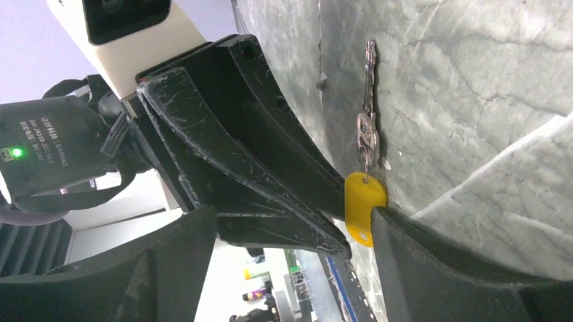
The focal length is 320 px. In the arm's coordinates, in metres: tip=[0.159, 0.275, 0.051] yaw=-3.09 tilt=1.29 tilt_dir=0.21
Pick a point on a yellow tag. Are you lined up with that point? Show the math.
Yellow tag: pixel (365, 191)
Spot straight below the gripper: (300, 209)
Error right in the picture ~ 0.001 m
Error up in the picture ~ 0.004 m
Picture right, in the arm's axes = (cos(yaw), sin(yaw)) = (cos(-3.09), sin(-3.09)) = (-0.999, -0.052)
Picture up, in the arm's axes = (-sin(yaw), cos(yaw)) = (0.052, -0.999)
Move = error right * picture right + error up * picture up = 0.001 * (-0.999, -0.052) + 0.004 * (0.052, -0.999) = (-0.001, -0.004) m
New position = tip + move = (0.159, 0.275) + (-0.001, -0.004) = (0.158, 0.271) m
Distance to move = sqrt((-0.001)**2 + (-0.004)**2) = 0.004 m
Lined up (within 0.02 m)? 0.004 < 0.02, so yes
